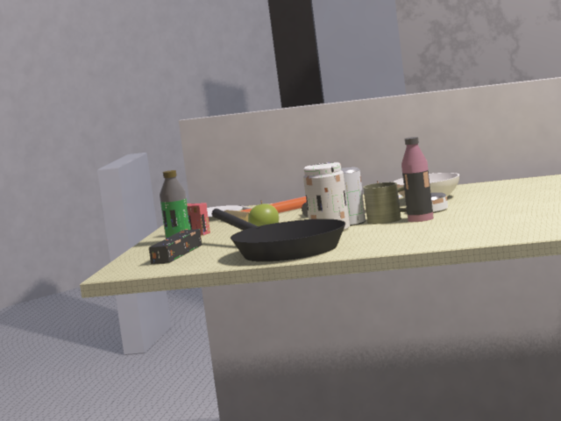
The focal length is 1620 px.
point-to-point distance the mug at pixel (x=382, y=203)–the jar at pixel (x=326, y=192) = 0.14 m.
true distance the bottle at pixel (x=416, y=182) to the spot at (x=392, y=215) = 0.10 m.
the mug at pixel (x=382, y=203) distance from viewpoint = 3.52 m.
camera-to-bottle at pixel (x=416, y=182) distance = 3.47 m.
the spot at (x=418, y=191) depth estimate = 3.48 m.
